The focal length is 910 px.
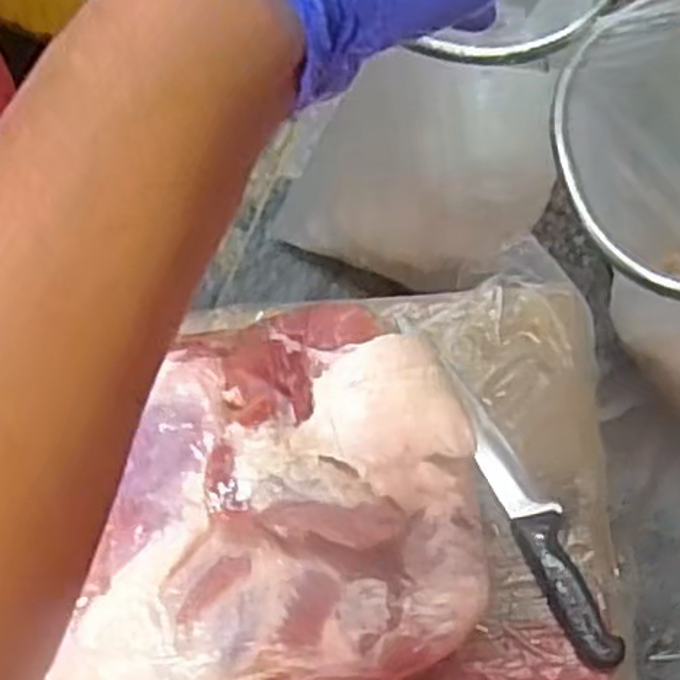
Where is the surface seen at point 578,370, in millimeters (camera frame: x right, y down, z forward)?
(200, 25, 749)

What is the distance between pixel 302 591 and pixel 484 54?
0.540 metres

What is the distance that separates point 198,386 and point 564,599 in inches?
12.26

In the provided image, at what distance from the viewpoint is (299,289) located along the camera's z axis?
5.318ft

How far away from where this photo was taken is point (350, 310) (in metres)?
0.636

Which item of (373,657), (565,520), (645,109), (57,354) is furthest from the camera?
(645,109)

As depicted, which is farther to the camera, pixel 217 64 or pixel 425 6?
pixel 425 6

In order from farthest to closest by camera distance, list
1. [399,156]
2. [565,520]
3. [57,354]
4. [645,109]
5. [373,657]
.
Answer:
1. [399,156]
2. [645,109]
3. [565,520]
4. [373,657]
5. [57,354]

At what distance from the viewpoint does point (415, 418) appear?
599 millimetres

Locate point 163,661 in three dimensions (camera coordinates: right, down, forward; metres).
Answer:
(-0.111, 0.205, 0.584)

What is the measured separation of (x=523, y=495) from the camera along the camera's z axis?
2.335ft

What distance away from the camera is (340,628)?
571 millimetres

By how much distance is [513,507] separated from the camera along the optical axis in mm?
708

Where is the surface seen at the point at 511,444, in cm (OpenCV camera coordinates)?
(14.1, 8.6, 73.6)

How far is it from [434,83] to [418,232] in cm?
25.2

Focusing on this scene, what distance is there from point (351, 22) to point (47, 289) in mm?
100

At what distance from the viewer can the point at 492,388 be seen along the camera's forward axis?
753 millimetres

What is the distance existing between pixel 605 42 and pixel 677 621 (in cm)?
91.3

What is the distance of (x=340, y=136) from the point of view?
1.245 meters

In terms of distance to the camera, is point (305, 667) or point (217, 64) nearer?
point (217, 64)

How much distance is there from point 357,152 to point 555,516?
2.242 feet

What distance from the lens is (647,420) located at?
154.7 centimetres

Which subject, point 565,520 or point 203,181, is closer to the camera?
point 203,181
